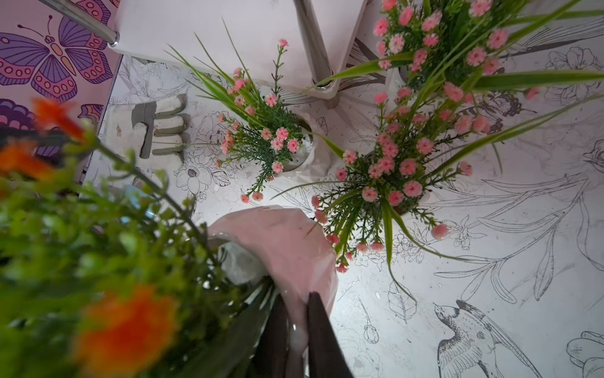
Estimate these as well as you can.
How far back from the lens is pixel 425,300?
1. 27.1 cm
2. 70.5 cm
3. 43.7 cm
1
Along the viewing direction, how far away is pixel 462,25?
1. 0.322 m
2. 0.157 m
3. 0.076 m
2
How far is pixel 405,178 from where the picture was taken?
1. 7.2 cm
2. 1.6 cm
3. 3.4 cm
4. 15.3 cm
4
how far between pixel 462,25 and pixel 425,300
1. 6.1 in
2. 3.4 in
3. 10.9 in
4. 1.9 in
3
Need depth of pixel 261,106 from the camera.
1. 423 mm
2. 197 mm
2
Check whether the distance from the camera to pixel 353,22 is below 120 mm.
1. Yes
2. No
2
